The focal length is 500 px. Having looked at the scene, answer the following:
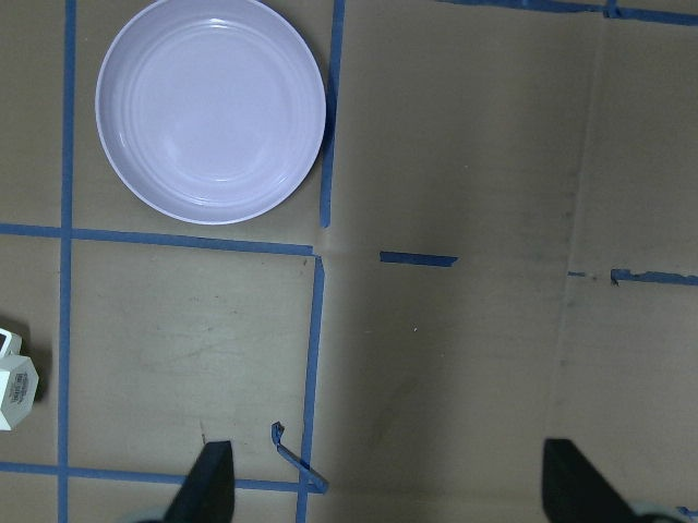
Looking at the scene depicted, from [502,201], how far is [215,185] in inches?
10.60

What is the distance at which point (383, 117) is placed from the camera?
46.6cm

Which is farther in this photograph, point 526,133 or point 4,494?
point 4,494

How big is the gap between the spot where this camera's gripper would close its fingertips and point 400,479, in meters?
0.39

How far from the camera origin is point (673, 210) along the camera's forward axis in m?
0.48

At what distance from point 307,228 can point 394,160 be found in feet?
0.34

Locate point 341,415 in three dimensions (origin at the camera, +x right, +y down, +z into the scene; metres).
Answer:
(-0.012, 0.154, 0.500)

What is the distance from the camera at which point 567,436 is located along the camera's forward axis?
1.663 feet

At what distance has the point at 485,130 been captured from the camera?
470mm

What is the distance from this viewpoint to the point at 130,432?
0.50 m

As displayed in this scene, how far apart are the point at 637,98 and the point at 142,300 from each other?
19.84 inches

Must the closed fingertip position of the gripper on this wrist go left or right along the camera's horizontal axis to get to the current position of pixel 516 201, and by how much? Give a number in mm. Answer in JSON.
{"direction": "right", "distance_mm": 142}

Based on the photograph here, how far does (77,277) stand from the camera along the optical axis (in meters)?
0.48

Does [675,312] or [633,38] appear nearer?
[633,38]

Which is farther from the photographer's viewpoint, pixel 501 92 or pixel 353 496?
pixel 353 496

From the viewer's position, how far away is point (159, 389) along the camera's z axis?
494 millimetres

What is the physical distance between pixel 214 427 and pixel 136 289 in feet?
0.51

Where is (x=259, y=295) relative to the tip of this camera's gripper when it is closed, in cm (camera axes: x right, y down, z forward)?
(-10.3, -2.5, 32.4)

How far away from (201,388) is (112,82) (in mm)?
295

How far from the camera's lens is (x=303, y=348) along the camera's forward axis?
491 millimetres

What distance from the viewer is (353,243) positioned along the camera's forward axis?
48.0cm

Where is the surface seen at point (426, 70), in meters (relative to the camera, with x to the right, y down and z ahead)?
(0.067, -0.175, 0.462)

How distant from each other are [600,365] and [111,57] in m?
0.54

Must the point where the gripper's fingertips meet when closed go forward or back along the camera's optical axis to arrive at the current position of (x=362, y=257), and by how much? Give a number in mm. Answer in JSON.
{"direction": "forward", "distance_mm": 321}

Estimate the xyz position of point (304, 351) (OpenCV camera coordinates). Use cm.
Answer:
(-4.8, 8.8, 49.2)
